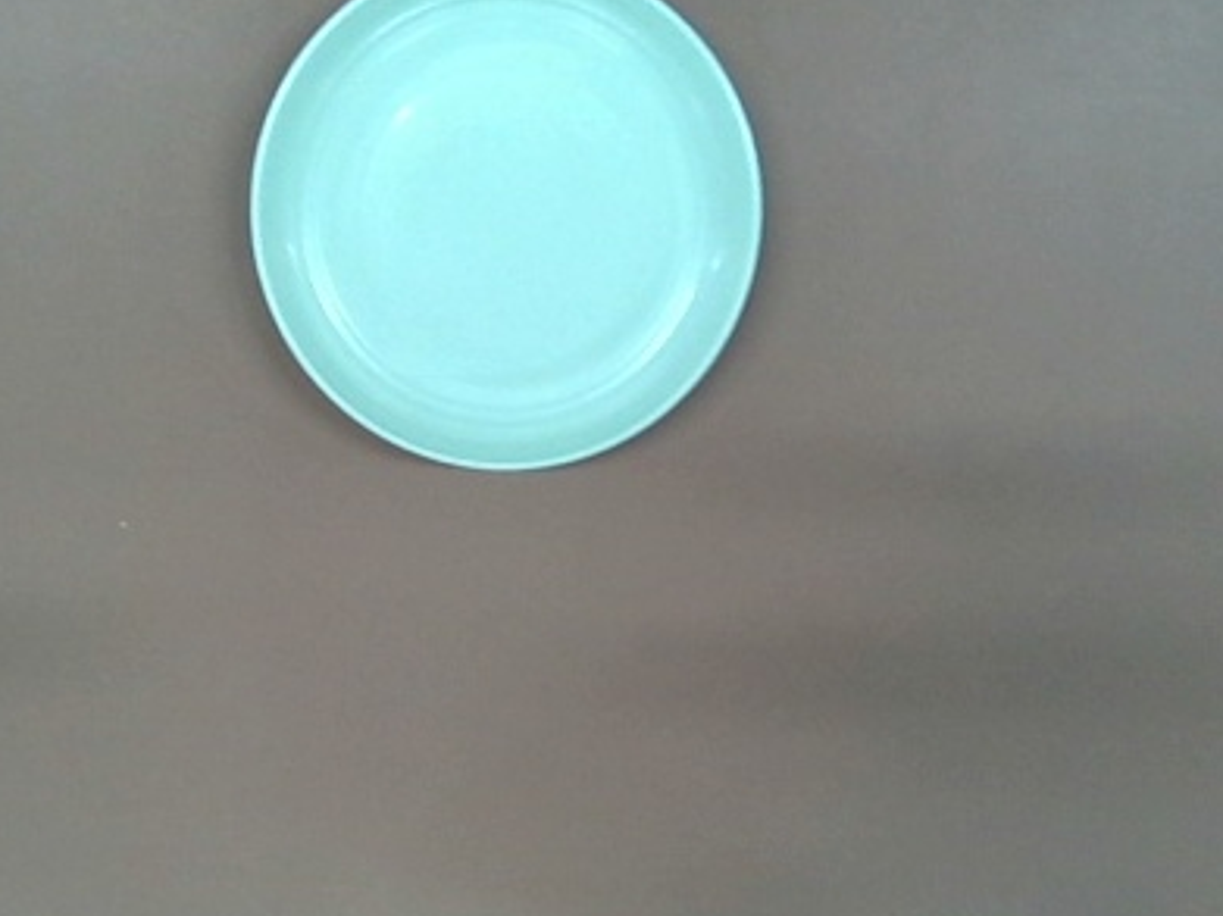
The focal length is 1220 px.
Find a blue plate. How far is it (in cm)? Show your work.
Position in the image: (508, 179)
Edge pixels: (254, 207), (761, 207)
Span in pixels = 761 - 254 = 507 px
Physical span ≈ 19.8 cm
Distance from the camera = focal length * physical span / span in pixels = 1220 * 19.8 / 507 = 47.6 cm
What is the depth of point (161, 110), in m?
0.482
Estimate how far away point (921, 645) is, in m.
0.554
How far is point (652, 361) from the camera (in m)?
0.502
